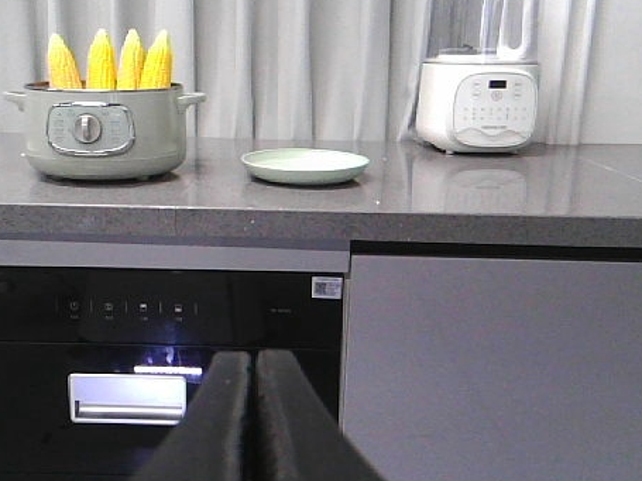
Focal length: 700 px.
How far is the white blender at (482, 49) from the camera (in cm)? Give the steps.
True span ≈ 21.1 cm
Endpoints: (427, 46), (537, 52)
Span in pixels = √((537 - 427)² + (52 - 46)²) = 110 px
Distance = focal length · true span / span in pixels = 700 · 21.1 / 110 = 134.3 cm
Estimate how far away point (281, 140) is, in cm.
150.5
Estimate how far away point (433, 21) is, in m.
1.392
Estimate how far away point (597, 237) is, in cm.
88.7
